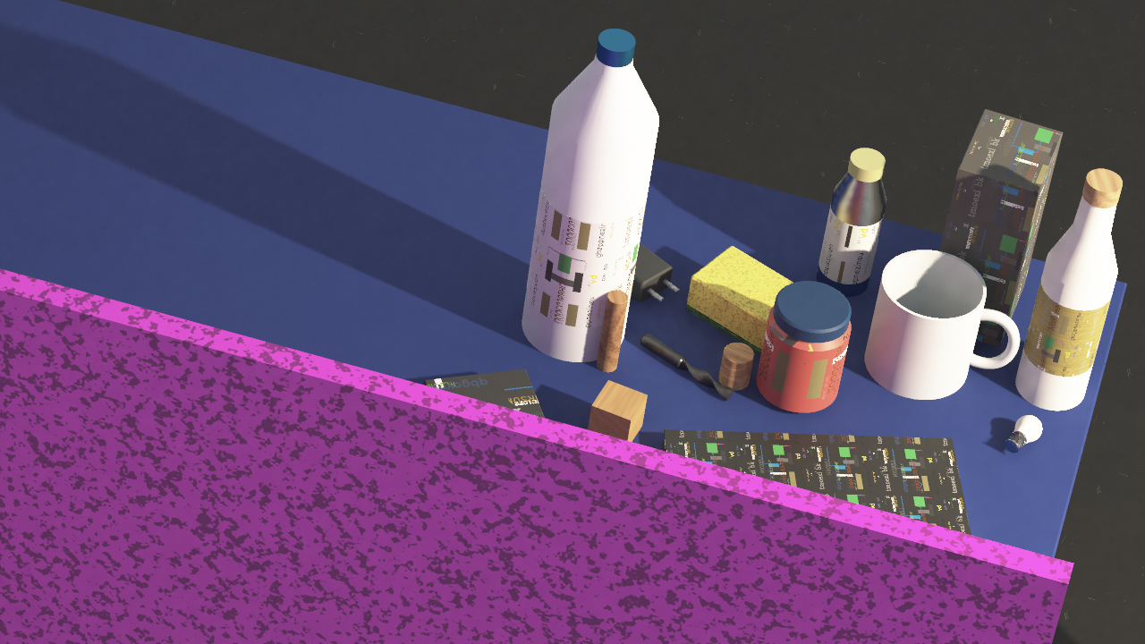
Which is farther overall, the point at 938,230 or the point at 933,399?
the point at 938,230

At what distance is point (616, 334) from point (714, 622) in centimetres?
67.6

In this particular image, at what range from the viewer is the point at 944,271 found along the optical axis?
11.176ft

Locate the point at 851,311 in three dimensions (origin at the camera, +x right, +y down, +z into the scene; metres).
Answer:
(0.230, -0.009, 3.322)

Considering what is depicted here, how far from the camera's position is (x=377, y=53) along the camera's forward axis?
15.596ft

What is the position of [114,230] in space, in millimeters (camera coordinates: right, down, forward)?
(-392, -78, 3437)

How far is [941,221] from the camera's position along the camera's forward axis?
4.641 m

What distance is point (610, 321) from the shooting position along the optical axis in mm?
3336

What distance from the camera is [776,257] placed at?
11.509 ft

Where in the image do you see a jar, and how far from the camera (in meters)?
[804,347], 3.308 meters

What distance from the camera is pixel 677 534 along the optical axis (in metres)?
2.657

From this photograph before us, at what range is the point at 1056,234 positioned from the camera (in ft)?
15.245

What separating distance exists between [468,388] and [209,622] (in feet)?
1.705

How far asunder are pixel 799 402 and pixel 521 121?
1399mm

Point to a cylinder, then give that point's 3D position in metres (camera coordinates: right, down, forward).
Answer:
[736, 366], at (0.137, 0.037, 3.356)

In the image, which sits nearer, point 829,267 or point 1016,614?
point 1016,614

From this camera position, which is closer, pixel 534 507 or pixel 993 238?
pixel 534 507

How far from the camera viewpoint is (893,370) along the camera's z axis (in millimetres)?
3381

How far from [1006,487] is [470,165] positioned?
0.575 metres
